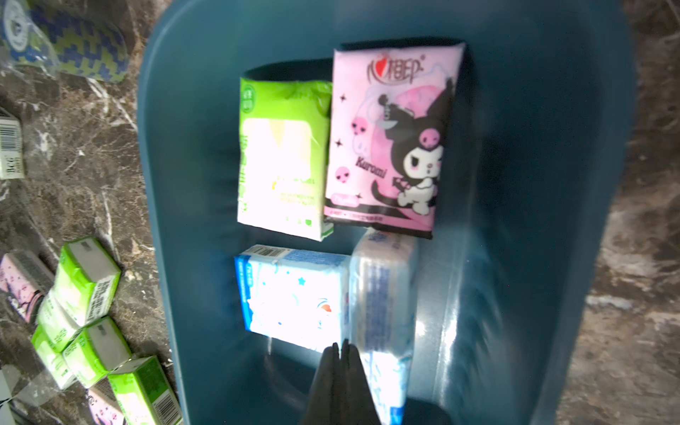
Q1. How much does the wrist need to advance for the fingertips to be even with the green packet at (283, 157)?
A1. 5.4cm.

Q2. What planar move lines the claw up with the green packet at (283, 157), no forward motion?
A2. 2.7cm to the left, then 6.0cm up.

Q3. Estimate the left/right move needed to align the gripper with the pink packet at (390, 139).
A3. 2.1cm to the right.

